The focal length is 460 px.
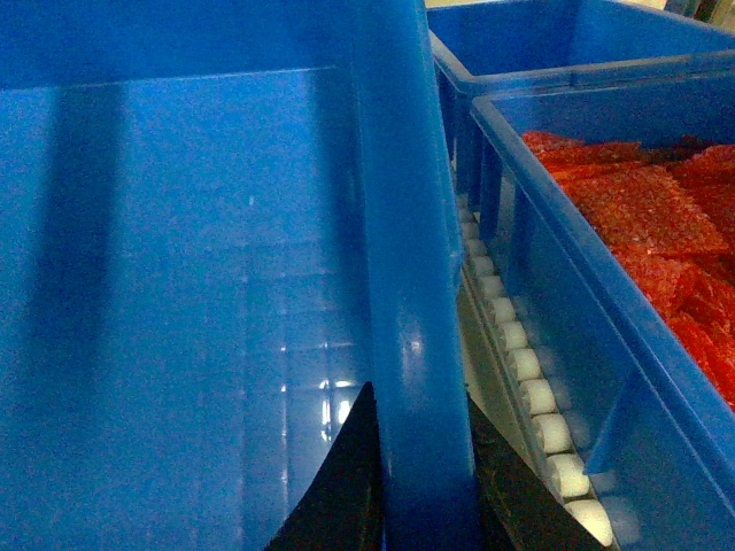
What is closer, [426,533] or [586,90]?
[426,533]

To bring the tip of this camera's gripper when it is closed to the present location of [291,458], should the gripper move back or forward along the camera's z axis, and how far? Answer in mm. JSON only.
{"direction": "forward", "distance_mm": 117}

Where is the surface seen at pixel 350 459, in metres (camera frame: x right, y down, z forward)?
(-0.004, 0.030, 0.077)

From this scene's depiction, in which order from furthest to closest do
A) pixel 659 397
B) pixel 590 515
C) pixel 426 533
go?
1. pixel 590 515
2. pixel 659 397
3. pixel 426 533

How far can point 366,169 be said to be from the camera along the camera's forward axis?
0.289ft

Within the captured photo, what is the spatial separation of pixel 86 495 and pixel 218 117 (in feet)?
0.720

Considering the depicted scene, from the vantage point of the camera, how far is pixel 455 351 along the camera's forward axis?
2.89 inches

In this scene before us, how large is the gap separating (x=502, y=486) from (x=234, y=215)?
228mm

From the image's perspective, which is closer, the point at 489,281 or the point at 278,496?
the point at 278,496

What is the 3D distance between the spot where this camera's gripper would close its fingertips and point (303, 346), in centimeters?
14.9

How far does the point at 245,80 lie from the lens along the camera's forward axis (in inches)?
11.79

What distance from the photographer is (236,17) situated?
0.920 feet

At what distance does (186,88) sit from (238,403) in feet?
0.684

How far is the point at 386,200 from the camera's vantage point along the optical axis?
84 millimetres

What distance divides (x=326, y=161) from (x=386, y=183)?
20.7cm

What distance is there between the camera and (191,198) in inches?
10.44

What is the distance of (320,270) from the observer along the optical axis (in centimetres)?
25.7

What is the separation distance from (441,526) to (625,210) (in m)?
0.441

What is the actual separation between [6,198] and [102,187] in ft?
0.183

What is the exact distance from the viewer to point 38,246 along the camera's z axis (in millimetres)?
259

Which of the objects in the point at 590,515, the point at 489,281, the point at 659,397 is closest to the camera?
the point at 659,397

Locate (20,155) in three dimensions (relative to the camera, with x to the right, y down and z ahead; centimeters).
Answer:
(-21.5, -7.8, 27.5)

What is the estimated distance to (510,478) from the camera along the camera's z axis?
7.1cm

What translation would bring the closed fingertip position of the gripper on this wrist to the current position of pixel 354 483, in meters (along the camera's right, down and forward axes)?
(-0.012, 0.009, -0.029)

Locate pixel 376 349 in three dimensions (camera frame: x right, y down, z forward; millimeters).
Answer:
(0, 11, 74)

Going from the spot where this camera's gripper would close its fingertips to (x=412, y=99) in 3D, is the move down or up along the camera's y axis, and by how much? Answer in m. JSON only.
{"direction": "up", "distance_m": 0.060}
